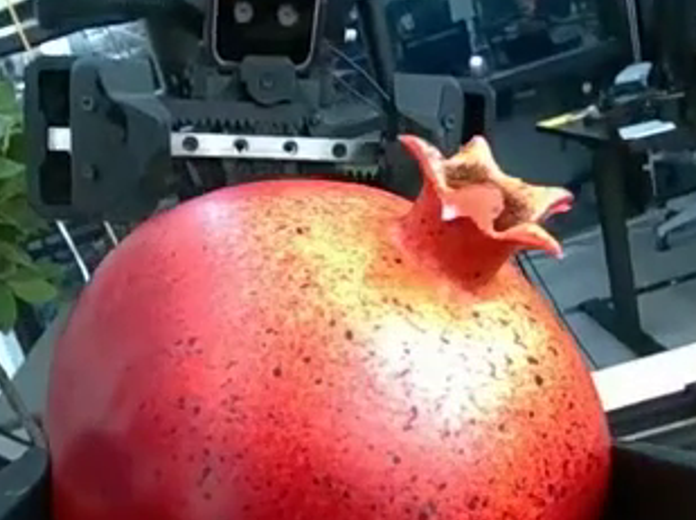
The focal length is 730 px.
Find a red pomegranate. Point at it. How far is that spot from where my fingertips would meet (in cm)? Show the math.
Where the fingertips would meet: at (321, 475), depth ≈ 10.9 cm
Red pomegranate: at (332, 462), depth ≈ 7.7 cm
Ahead = object depth - fingertip depth = 7.7 - 10.9 = -3.2 cm
Right of the fingertips ≈ -0.2 cm
Down from the fingertips ≈ -0.7 cm
Straight-line distance = √(ahead² + right² + down²) = √((-3.2)² + (-0.2)² + (-0.7)²) = 3.3 cm
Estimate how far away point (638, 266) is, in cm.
325.1
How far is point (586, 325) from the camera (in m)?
2.934
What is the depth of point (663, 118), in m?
2.206
